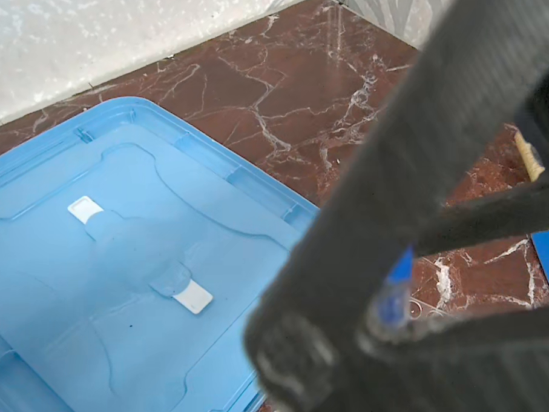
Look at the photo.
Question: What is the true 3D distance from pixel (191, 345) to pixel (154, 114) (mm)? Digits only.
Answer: 258

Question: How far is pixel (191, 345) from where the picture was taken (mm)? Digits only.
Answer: 331

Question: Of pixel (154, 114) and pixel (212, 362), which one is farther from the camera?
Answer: pixel (154, 114)

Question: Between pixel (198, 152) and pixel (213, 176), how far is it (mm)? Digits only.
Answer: 37

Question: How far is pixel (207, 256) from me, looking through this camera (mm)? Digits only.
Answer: 379

